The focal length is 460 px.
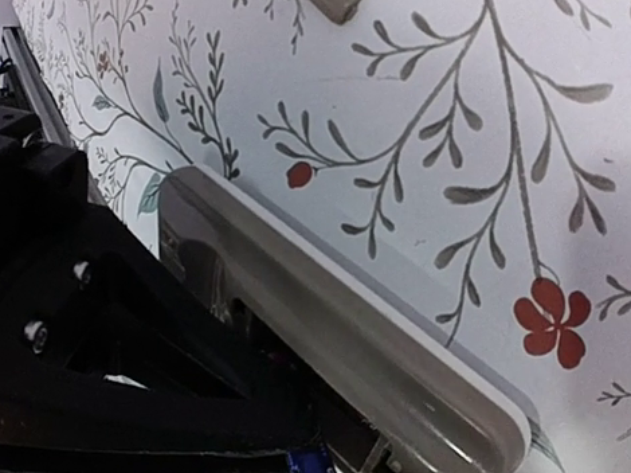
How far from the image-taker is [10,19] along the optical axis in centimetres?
48.9

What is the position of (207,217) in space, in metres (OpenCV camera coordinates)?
(-0.030, -0.005, 0.123)

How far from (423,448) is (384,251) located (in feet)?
0.158

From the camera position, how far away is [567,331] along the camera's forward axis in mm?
82

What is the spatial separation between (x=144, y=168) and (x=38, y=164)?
0.109 meters

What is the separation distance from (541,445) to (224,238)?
93 mm

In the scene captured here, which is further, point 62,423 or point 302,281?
point 302,281

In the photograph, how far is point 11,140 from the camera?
0.084 m

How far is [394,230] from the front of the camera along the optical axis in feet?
0.359

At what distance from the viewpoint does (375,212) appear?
0.113 metres

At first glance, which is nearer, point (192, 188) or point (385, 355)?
point (385, 355)

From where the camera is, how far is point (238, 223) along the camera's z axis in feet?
0.387

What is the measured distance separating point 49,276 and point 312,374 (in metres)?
0.065

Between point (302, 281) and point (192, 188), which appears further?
point (192, 188)

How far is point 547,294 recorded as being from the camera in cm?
8.4

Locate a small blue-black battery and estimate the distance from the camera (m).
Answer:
(313, 469), 0.093 m

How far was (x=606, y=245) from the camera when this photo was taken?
0.245ft

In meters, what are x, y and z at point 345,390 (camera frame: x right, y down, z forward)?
(0.007, 0.033, 0.095)
